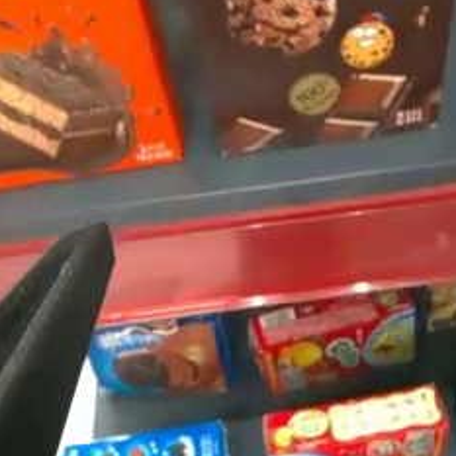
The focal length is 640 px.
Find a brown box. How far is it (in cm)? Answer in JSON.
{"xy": [319, 2], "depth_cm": 20.4}
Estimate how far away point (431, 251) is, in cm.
25.5
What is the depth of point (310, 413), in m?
0.534
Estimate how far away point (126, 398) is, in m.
0.636
